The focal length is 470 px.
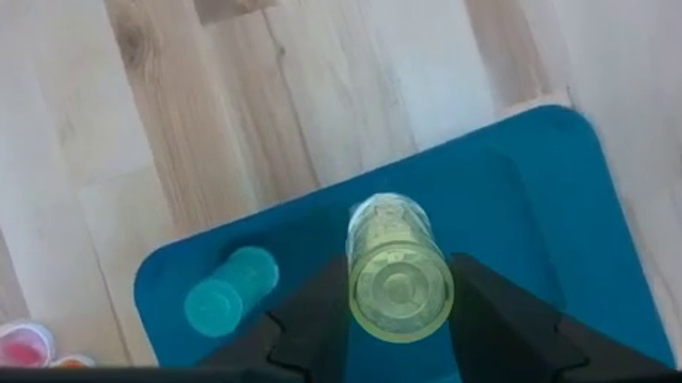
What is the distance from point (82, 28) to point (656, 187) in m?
0.307

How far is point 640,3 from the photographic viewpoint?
0.238 metres

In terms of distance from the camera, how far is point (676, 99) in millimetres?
239

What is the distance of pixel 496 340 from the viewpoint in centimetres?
7.6

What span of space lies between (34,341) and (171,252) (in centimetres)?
12.5

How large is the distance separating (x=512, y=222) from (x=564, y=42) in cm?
9.6

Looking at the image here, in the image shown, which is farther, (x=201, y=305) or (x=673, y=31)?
(x=673, y=31)

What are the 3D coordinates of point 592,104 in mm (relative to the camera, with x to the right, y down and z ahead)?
(130, -45, 240)

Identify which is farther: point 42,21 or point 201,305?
point 42,21

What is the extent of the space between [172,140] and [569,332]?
21.8 centimetres

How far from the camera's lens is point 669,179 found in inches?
9.49

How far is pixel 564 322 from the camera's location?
0.071 m

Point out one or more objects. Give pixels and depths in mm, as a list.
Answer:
- teal bottle [230,291]: 183 mm

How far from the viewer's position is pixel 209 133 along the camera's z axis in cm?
24.4

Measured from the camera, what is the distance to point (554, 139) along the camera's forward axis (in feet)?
0.640

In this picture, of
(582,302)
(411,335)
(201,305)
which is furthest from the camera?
(582,302)

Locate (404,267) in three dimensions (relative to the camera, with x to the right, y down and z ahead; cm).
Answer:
(1.3, 1.5, 9.7)

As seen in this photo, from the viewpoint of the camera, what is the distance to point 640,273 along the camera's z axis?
0.582 feet
